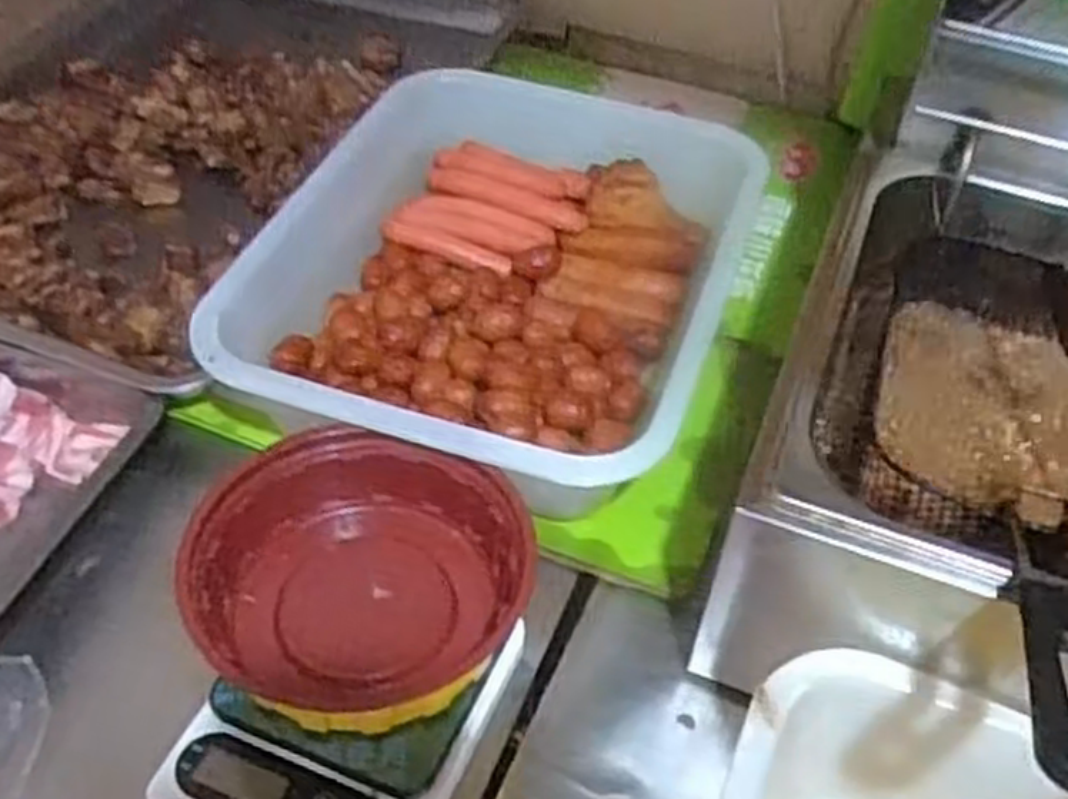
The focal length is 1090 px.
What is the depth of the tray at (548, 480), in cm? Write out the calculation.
Edges: (206, 292), (674, 443)
Actual size ≈ 33.7 cm
Size in pixels = √((674 − 206)² + (443 − 292)²) = 492 px
Depth = focal length × actual size ÷ size in pixels = 1090 × 33.7 ÷ 492 = 74.7 cm
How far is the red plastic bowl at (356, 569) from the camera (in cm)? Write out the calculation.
Edges: (175, 569), (534, 569)
Actual size ≈ 19.4 cm
Size in pixels = 534 − 175 = 359 px
Depth = focal length × actual size ÷ size in pixels = 1090 × 19.4 ÷ 359 = 58.9 cm
